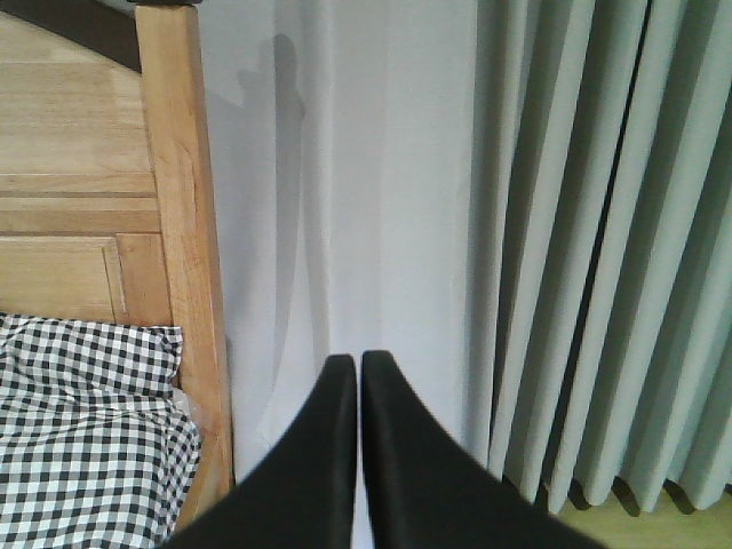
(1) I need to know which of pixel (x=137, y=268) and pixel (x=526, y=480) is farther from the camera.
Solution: pixel (x=526, y=480)
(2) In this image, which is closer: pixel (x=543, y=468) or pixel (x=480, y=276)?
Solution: pixel (x=480, y=276)
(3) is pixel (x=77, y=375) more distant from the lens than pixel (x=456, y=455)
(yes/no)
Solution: Yes.
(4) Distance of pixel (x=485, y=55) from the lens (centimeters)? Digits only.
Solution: 89.2
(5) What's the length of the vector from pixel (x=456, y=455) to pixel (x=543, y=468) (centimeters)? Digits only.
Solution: 131.0
